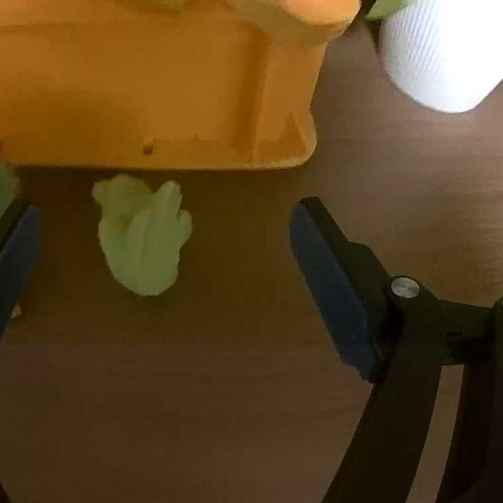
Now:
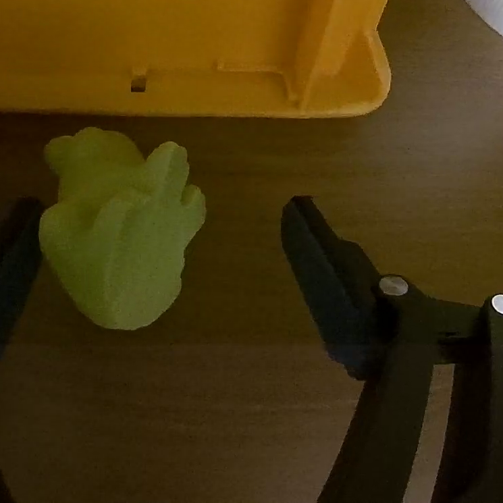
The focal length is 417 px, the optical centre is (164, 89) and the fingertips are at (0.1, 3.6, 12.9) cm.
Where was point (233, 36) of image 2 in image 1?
[207, 119]
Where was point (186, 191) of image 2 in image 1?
[179, 213]
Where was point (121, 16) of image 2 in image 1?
[139, 108]
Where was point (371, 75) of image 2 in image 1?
[299, 141]
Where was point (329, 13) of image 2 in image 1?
[264, 107]
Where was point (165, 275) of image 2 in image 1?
[168, 264]
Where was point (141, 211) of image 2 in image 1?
[154, 223]
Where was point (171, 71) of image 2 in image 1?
[168, 141]
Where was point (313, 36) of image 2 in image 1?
[257, 120]
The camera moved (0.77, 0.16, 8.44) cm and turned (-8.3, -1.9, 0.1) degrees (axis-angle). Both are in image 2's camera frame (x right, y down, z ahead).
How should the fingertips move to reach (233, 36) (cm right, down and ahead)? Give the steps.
Match in image 1: (207, 119)
Lens distortion: too large to triangulate
Depth by eye ≈ 13.7 cm
Right of the camera = (x - centre x) * depth / focal length = (233 - 164) * 13.7 / 417 = 2.3 cm
Down from the camera = (y - centre y) * depth / focal length = (36 - 89) * 13.7 / 417 = -1.7 cm
From the fingertips = (right, down, depth) - fingertips = (2.3, -1.7, 13.7) - (0.1, 3.6, 12.9) = (2.2, -5.3, 0.8) cm
Between the fingers? no
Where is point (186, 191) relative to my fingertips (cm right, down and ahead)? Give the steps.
Match in image 1: (179, 213)
Lens distortion: too large to triangulate
Depth by eye ≈ 12.2 cm
Right of the camera = (x - centre x) * depth / focal length = (186 - 164) * 12.2 / 417 = 0.6 cm
Down from the camera = (y - centre y) * depth / focal length = (191 - 89) * 12.2 / 417 = 3.0 cm
From the fingertips = (right, down, depth) - fingertips = (0.6, 3.0, 12.2) - (0.1, 3.6, 12.9) = (0.5, -0.6, -0.7) cm
Between the fingers? yes
